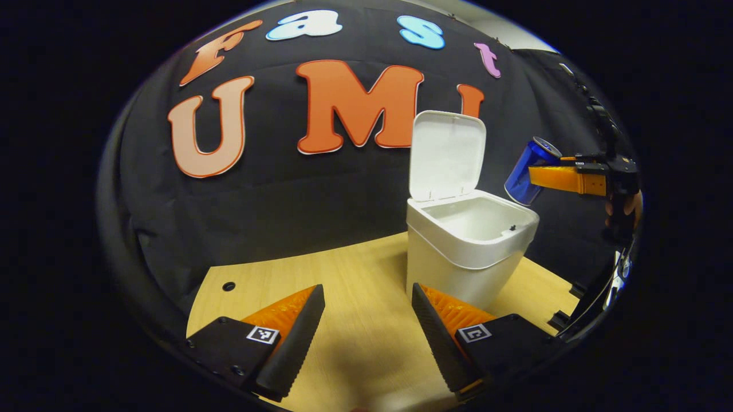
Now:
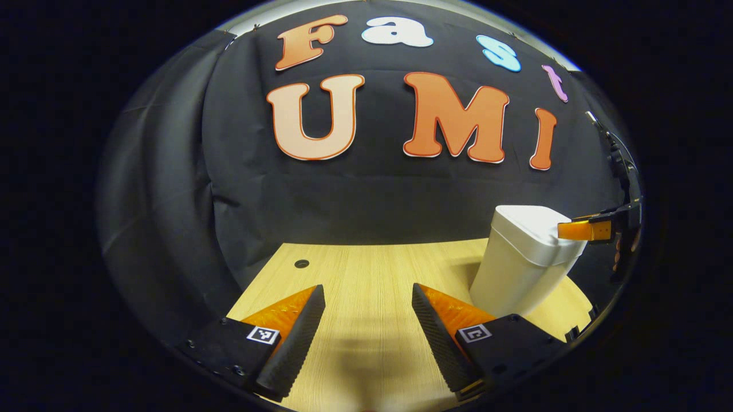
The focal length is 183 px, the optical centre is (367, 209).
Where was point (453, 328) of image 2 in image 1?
on the gripper
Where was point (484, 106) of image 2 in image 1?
[392, 87]
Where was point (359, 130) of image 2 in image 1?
[249, 136]
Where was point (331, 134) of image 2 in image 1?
[222, 145]
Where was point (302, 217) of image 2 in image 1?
[216, 238]
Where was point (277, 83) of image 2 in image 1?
[178, 100]
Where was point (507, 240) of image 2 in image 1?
[427, 236]
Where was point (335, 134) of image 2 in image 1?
[226, 144]
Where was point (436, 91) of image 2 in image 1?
[331, 78]
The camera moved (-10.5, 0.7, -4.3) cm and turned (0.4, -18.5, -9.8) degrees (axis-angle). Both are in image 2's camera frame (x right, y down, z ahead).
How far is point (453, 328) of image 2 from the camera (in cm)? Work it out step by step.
Match in image 1: it moves with the camera, so can't triangulate
Depth by eye: about 7.3 cm
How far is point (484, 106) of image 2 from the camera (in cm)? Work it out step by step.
Match in image 1: (392, 87)
Lens distortion: too large to triangulate
Depth by eye: about 40.3 cm
